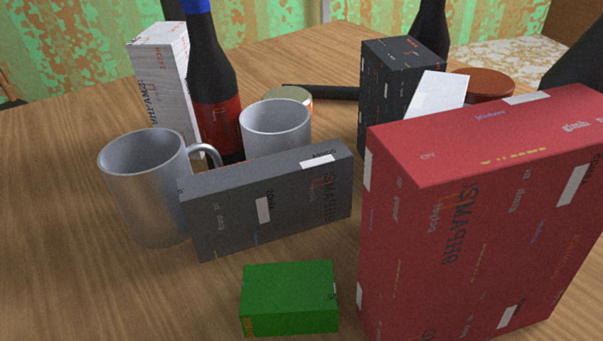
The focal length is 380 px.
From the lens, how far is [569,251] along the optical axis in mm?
277

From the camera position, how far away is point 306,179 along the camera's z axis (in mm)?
397

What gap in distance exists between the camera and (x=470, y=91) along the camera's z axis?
0.428 metres

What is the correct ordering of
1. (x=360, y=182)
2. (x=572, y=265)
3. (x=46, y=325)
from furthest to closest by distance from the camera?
(x=360, y=182) → (x=46, y=325) → (x=572, y=265)

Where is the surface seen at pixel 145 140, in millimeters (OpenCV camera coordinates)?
(-180, -35, 442)

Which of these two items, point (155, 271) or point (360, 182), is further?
point (360, 182)

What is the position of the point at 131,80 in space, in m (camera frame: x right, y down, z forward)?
(-0.356, -0.189, 0.806)

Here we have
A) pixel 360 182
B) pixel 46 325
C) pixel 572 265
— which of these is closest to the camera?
pixel 572 265

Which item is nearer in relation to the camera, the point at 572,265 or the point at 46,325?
the point at 572,265

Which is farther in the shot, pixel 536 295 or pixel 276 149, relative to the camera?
pixel 276 149

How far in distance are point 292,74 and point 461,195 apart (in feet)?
2.062

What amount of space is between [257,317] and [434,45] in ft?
1.284

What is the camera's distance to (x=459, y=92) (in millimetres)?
318

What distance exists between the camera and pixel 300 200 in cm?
41.2

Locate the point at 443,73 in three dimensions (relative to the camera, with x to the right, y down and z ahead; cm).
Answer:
(12.9, -8.8, 34.8)

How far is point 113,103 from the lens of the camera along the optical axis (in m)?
0.727

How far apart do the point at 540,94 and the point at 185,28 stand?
1.378 ft

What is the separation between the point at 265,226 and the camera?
1.364 ft

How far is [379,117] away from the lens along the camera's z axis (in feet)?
1.482

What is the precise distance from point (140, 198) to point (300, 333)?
20.4 centimetres

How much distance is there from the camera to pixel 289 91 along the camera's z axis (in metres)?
0.650

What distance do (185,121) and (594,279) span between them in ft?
1.639

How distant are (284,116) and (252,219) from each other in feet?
0.550
